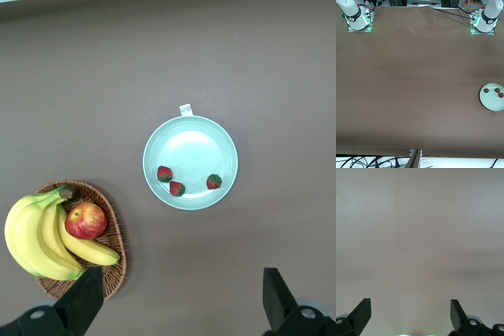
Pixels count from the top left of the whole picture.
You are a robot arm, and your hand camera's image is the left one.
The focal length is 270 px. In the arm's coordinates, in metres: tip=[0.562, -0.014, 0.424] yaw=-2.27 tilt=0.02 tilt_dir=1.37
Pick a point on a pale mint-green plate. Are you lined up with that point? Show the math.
Pale mint-green plate: at (192, 140)
Where the gripper would land: (200, 180)
Gap right in the picture ≈ -0.015 m
Gap up in the picture ≈ 0.086 m
Picture right, in the arm's axes = (cos(yaw), sin(yaw)) = (cos(-2.27), sin(-2.27)) = (-0.644, -0.765)
Picture up, in the arm's axes = (-sin(yaw), cos(yaw)) = (0.765, -0.644)
Move = gap right * picture right + gap up * picture up = -0.015 * (-0.644, -0.765) + 0.086 * (0.765, -0.644) = (0.075, -0.044) m
Goal = tip + move = (0.562, -0.014) + (0.075, -0.044) = (0.637, -0.058) m
Distance to move = sqrt(0.075^2 + (-0.044)^2) = 0.087 m
Lined up (within 0.02 m)? 0.087 >= 0.02, so no
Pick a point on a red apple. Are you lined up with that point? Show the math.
Red apple: at (85, 220)
Where the gripper would land: (200, 180)
Gap right in the picture ≈ -0.222 m
Gap up in the picture ≈ -0.064 m
Picture right, in the arm's axes = (cos(yaw), sin(yaw)) = (cos(-2.27), sin(-2.27)) = (-0.644, -0.765)
Picture up, in the arm's axes = (-sin(yaw), cos(yaw)) = (0.765, -0.644)
Move = gap right * picture right + gap up * picture up = -0.222 * (-0.644, -0.765) + (-0.064) * (0.765, -0.644) = (0.094, 0.211) m
Goal = tip + move = (0.562, -0.014) + (0.094, 0.211) = (0.656, 0.197) m
Distance to move = sqrt(0.094^2 + 0.211^2) = 0.231 m
Lined up (within 0.02 m)? 0.231 >= 0.02, so no
